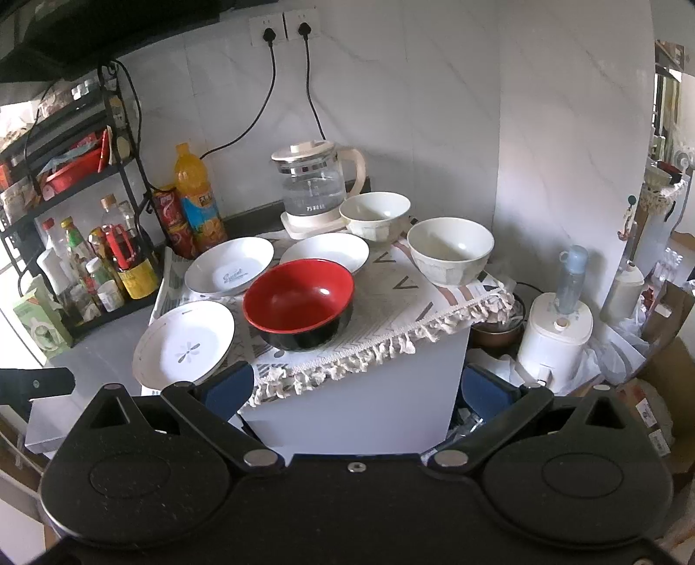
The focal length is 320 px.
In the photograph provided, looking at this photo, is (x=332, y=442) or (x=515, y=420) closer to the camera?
(x=515, y=420)

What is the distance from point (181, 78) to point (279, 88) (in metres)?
0.243

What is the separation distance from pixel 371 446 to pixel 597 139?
1.040 meters

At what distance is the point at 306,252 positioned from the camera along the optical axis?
65.3cm

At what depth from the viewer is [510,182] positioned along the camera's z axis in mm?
1048

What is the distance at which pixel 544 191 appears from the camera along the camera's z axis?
0.919 meters

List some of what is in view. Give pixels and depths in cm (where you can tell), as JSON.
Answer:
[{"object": "patterned cloth", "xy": [391, 313], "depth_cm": 50.9}, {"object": "red-and-black bowl", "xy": [299, 301], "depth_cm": 51.4}, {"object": "lettered plate", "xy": [230, 265], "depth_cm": 67.9}, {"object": "plain plate", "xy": [325, 250], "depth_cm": 66.0}, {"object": "glass kettle", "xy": [314, 186]}, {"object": "flower plate", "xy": [185, 345], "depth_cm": 48.9}]

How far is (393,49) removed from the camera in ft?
2.314

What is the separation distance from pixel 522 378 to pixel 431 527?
925 millimetres

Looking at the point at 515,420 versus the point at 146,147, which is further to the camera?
the point at 146,147

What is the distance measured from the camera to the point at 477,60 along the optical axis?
31.65 inches

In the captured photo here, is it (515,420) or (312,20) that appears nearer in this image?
(515,420)

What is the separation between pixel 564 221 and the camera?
88.3cm

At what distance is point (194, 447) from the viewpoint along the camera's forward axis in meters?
0.055

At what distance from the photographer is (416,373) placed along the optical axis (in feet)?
2.069

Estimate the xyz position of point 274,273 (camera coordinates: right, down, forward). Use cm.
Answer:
(-13.0, -2.2, 50.5)

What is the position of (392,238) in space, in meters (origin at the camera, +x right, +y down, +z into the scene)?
(0.074, -0.100, 0.653)

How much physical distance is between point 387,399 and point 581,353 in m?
0.569
